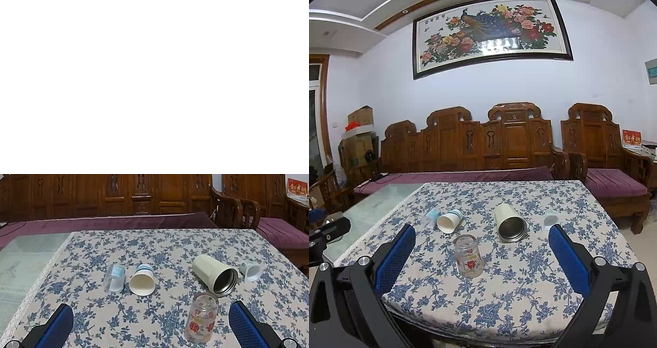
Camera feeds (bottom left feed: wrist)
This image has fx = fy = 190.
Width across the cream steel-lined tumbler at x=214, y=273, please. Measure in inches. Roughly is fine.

about 3 inches

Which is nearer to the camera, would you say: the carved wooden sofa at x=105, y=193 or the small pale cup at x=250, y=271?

the small pale cup

